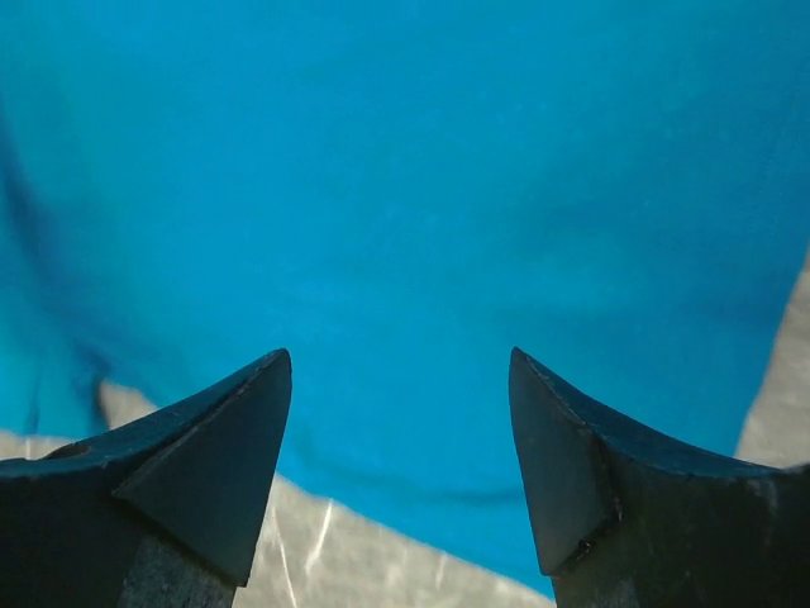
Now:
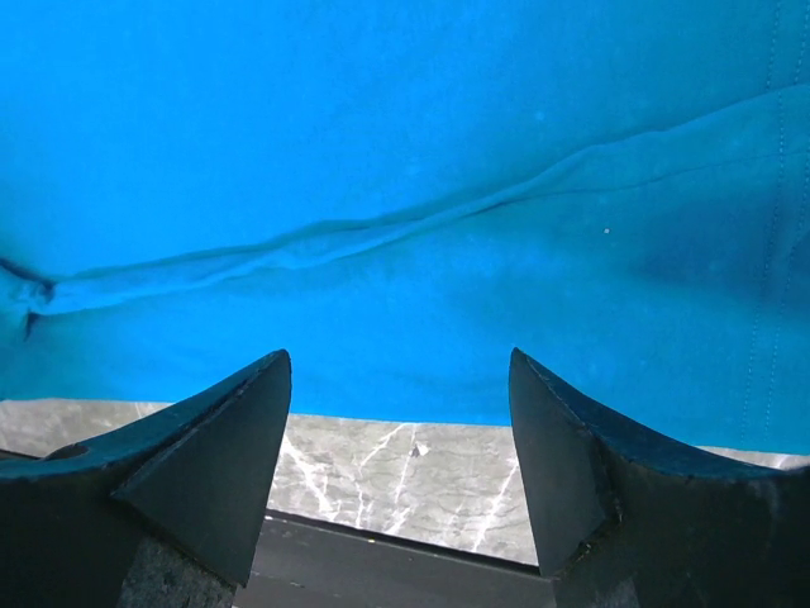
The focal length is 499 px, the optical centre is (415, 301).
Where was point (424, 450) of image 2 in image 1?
out of view
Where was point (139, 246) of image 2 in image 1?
hidden
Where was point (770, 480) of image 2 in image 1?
on the gripper
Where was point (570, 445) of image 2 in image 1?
on the gripper
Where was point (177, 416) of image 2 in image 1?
on the gripper
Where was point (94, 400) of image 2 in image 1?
hidden
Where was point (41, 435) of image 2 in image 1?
hidden
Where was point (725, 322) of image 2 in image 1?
hidden
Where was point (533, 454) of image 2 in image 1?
on the gripper
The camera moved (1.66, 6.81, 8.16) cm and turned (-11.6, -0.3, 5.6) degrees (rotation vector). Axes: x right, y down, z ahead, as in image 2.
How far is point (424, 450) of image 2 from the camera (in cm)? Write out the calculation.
In image 1: out of view, so can't triangulate
Depth ≈ 25.9 cm
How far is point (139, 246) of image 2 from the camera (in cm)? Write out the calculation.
In image 1: hidden, so can't triangulate
Depth ≈ 26.5 cm
